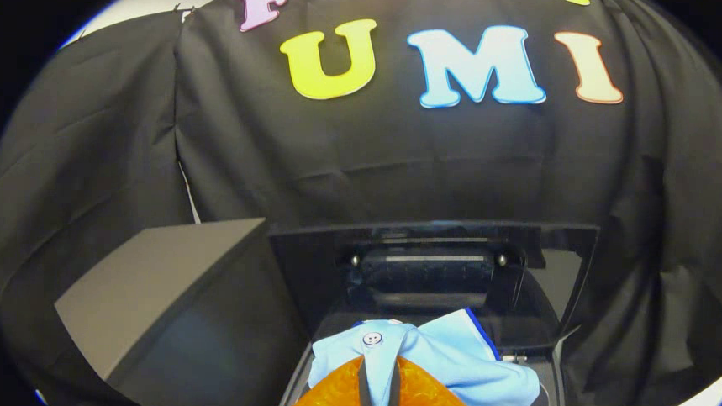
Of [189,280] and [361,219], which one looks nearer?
[189,280]

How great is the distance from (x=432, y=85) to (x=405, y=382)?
77.8 centimetres

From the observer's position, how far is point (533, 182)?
67.1cm

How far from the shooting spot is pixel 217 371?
217mm

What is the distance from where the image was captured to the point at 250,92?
827 mm

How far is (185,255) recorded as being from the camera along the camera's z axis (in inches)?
11.86

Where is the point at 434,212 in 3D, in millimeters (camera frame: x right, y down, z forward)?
(218, 28, 807)

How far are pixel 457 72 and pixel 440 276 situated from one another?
0.658 m

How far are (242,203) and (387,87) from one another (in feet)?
2.154

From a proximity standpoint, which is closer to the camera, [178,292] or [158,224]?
[178,292]

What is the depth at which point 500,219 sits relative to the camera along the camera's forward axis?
0.741 metres

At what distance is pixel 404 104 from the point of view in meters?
0.738

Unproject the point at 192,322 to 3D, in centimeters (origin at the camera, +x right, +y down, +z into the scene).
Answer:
(-17.5, 12.5, 21.3)

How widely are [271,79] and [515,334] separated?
99.9 cm

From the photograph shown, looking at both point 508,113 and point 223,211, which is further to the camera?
point 223,211

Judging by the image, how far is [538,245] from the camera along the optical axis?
23.1 cm

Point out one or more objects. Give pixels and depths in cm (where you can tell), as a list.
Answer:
- single light blue fabric garment (430, 359)
- large grey box-shaped block (178, 296): 20.7 cm
- washing machine lid (430, 258): 25.7 cm

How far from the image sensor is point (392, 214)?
851mm
